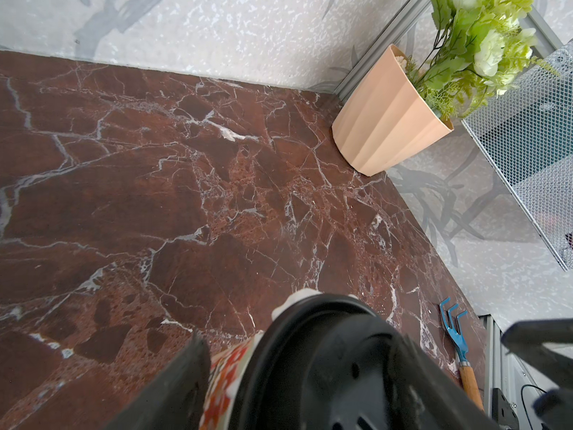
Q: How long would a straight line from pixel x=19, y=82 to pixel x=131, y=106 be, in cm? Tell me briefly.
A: Roughly 8.5 cm.
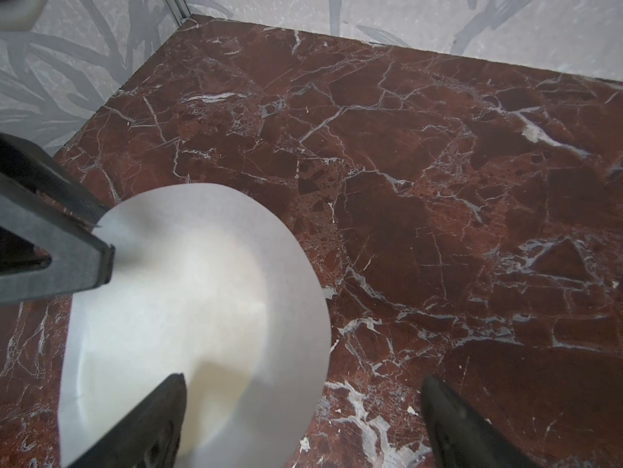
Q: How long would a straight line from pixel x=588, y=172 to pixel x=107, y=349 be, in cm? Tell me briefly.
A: Roughly 42.6 cm.
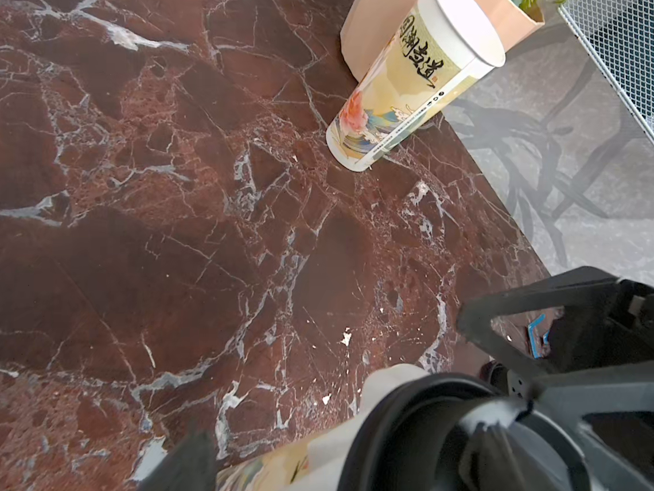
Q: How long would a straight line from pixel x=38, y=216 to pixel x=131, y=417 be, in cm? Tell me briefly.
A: Roughly 12.2 cm.
